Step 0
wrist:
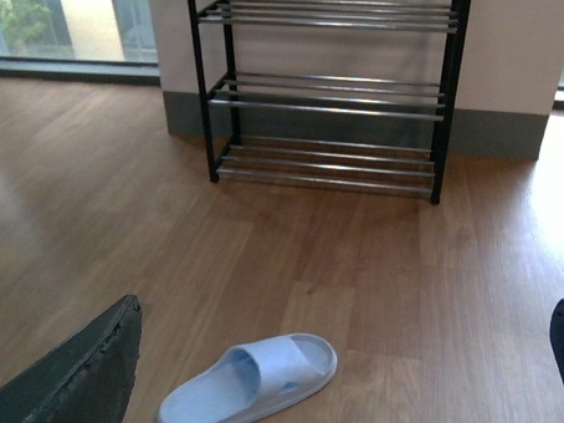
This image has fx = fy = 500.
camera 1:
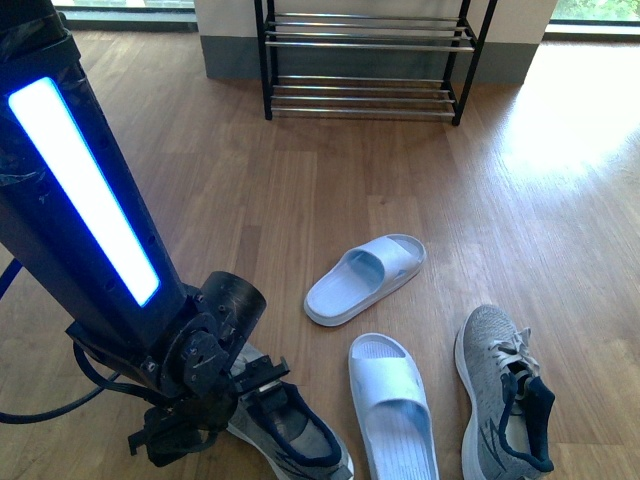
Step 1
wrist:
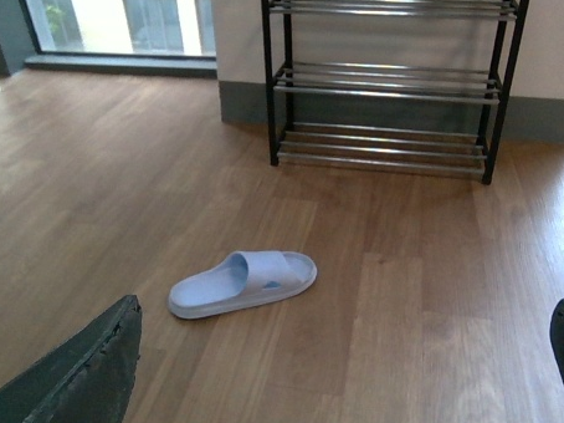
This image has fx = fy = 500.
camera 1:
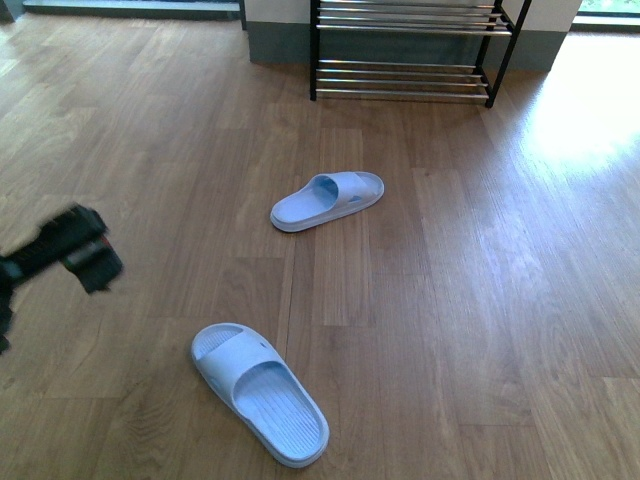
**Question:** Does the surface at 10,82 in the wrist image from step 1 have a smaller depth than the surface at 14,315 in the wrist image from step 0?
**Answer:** nope

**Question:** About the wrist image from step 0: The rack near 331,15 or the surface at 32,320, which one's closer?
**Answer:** the surface at 32,320

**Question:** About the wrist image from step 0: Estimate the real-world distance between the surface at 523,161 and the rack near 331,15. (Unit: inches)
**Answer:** approximately 23 in

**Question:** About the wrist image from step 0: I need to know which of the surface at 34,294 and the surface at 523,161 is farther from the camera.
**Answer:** the surface at 523,161

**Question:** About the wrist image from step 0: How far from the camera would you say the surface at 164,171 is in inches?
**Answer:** approximately 46 in

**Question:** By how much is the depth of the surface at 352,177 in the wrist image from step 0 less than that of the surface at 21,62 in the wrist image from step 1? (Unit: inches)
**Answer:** 27 in

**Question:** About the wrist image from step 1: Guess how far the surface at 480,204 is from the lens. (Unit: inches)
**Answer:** approximately 41 in

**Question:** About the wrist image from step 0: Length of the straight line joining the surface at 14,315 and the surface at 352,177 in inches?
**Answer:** approximately 28 in

